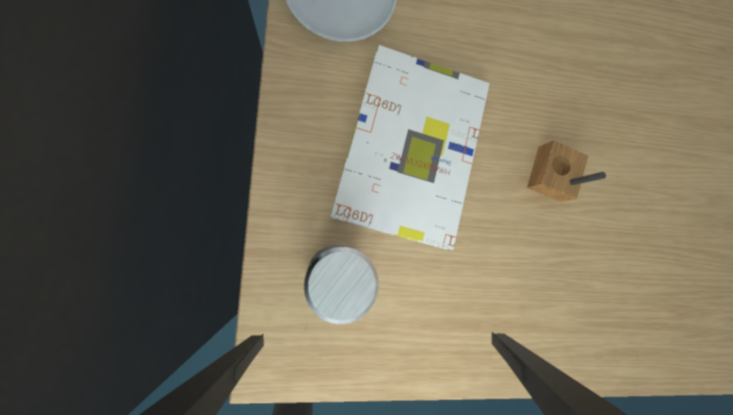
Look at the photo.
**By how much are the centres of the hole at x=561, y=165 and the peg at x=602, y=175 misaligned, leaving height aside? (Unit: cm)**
About 2.6 centimetres

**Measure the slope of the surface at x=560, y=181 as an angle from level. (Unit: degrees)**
About 0°

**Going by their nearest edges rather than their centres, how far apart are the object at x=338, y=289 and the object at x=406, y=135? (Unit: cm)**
About 3.1 centimetres

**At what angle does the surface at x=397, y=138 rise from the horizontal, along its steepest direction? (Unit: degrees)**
About 0°

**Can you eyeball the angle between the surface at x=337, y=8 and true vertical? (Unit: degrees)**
About 90°

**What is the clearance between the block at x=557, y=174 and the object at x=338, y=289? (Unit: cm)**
About 25.7 centimetres

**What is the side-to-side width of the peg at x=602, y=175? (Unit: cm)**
About 0.9 centimetres

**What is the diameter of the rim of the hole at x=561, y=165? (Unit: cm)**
About 2.7 centimetres

